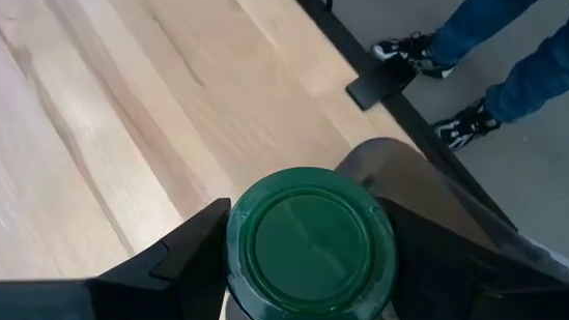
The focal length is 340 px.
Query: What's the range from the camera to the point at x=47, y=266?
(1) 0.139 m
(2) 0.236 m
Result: (2) 0.236 m
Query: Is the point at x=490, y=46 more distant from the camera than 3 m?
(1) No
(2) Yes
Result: (1) No
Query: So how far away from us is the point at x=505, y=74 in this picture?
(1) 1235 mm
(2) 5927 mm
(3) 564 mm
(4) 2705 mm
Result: (1) 1235 mm
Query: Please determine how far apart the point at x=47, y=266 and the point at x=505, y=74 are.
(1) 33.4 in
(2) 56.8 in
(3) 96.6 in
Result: (2) 56.8 in
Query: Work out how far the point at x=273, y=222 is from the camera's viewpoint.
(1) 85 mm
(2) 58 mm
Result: (1) 85 mm
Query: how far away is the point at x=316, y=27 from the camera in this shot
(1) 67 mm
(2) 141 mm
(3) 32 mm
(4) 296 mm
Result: (4) 296 mm
